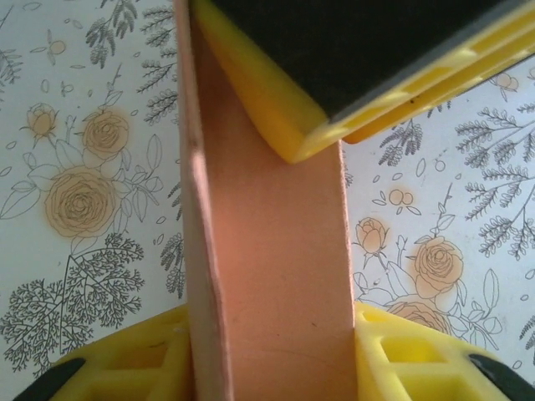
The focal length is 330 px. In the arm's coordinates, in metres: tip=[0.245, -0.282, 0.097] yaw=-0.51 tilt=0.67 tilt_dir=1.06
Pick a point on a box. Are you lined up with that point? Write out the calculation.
Box: pixel (268, 235)
Spot straight below the gripper: (276, 320)
Gap right in the picture ~ -0.001 m
Gap up in the picture ~ 0.021 m
Picture right, in the arm's axes = (cos(yaw), sin(yaw)) = (cos(-0.51), sin(-0.51)) = (0.873, -0.488)
Picture up, in the arm's axes = (-sin(yaw), cos(yaw)) = (0.488, 0.873)
Move = gap right * picture right + gap up * picture up = -0.001 * (0.873, -0.488) + 0.021 * (0.488, 0.873) = (0.009, 0.019) m
New position = tip + move = (0.245, -0.282) + (0.009, 0.019) = (0.254, -0.263) m
Distance to move = sqrt(0.009**2 + 0.019**2) = 0.021 m
Lined up (within 0.02 m)? 0.021 >= 0.02, so no
